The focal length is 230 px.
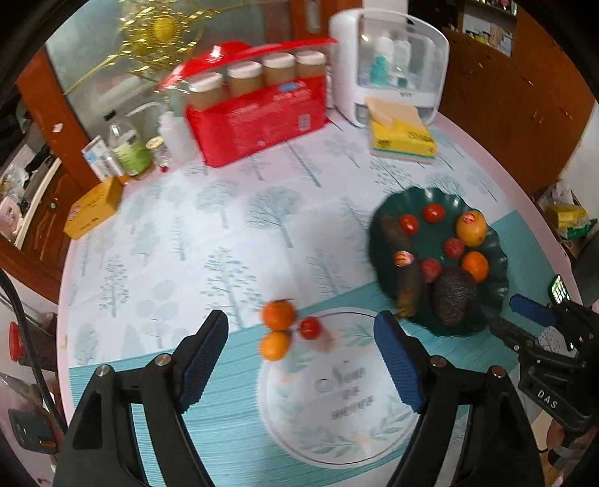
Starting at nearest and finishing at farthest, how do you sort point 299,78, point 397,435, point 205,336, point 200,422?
point 205,336 → point 397,435 → point 200,422 → point 299,78

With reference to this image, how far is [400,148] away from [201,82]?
369 mm

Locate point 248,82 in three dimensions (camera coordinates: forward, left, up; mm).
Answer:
(295, 82, 281)

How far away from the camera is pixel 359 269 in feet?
0.971

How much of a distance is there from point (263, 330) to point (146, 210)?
343 mm

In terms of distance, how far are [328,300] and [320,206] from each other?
0.493ft

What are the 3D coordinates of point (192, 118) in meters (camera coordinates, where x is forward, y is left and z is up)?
(0.304, 0.174, 0.225)

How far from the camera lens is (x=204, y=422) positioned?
0.209m

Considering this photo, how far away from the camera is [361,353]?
0.243 metres

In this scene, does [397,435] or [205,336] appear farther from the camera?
[397,435]

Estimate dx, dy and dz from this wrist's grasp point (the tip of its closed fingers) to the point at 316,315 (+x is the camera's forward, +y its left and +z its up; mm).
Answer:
(140, -22, -40)

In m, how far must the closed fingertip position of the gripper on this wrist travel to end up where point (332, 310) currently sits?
0.152

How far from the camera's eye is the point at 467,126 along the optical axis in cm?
132.3

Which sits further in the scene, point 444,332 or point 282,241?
point 282,241

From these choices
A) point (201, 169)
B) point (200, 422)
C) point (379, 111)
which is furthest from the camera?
point (201, 169)

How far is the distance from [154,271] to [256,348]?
208 millimetres

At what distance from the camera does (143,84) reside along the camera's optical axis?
351mm

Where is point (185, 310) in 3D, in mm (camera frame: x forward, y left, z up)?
(284, 155, -77)

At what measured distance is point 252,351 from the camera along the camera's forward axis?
10.01 inches

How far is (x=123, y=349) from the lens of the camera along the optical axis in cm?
25.5

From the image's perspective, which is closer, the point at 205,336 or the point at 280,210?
the point at 205,336

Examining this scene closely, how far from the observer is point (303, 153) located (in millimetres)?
422

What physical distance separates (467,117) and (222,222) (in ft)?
6.845

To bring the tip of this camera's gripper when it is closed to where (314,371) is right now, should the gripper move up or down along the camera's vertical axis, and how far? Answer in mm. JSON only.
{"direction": "down", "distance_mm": 99}

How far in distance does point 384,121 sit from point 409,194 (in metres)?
0.160

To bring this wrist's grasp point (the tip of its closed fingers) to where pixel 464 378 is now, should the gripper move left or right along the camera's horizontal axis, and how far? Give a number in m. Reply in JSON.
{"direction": "right", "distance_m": 0.062}

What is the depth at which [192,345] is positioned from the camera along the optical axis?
82 millimetres
